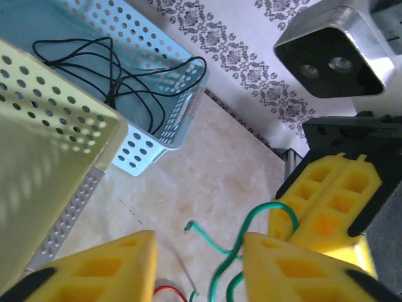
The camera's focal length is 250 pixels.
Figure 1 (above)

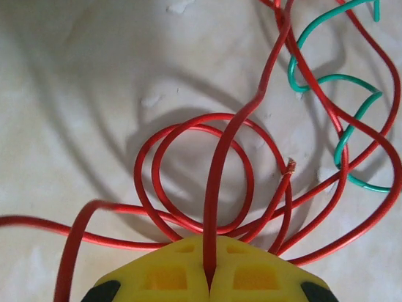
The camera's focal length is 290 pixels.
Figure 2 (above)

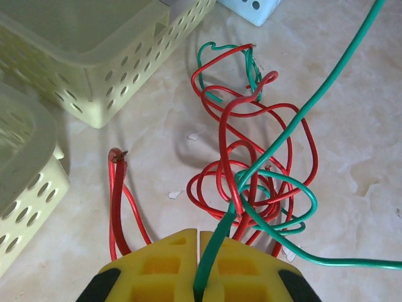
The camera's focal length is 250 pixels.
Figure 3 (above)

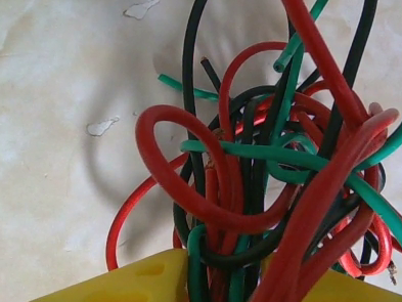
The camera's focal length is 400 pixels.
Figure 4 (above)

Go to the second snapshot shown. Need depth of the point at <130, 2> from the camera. 0.137 m
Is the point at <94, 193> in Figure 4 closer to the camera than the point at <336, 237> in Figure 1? no
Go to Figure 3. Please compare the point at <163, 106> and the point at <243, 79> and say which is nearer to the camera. the point at <163, 106>
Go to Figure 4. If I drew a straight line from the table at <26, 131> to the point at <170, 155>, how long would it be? 0.052 m
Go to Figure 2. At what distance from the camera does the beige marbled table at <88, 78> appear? 0.126 m
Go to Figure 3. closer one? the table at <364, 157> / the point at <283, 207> the point at <283, 207>
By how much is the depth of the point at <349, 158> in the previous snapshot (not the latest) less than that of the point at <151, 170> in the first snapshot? 0.096 m
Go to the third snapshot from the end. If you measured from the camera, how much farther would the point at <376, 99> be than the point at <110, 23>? 0.027 m
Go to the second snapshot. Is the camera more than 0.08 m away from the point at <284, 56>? yes
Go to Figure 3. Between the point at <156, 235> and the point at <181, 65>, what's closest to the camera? the point at <156, 235>
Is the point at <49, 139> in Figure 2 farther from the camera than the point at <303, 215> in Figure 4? yes
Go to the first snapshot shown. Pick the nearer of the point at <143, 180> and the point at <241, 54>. the point at <143, 180>
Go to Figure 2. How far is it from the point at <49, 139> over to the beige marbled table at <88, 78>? 0.031 m
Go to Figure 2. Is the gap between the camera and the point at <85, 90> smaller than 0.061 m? no
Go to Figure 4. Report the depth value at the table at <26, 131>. 0.146 m
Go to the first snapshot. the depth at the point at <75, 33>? 0.378 m
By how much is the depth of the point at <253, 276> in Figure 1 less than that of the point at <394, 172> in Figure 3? 0.163 m
